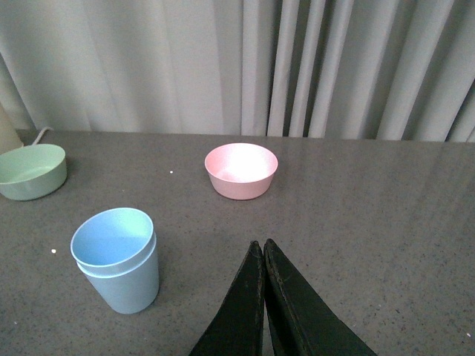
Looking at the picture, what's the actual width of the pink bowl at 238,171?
112 millimetres, roughly.
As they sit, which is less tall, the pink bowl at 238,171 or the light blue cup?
It's the pink bowl.
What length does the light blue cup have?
Approximately 113 millimetres.
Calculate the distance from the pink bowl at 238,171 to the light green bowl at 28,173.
About 390 millimetres, straight-line.
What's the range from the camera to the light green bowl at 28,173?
It's roughly 543 millimetres from the lens.
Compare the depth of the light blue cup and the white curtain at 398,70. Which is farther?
The white curtain.
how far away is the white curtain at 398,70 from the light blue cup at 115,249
About 601 millimetres, straight-line.
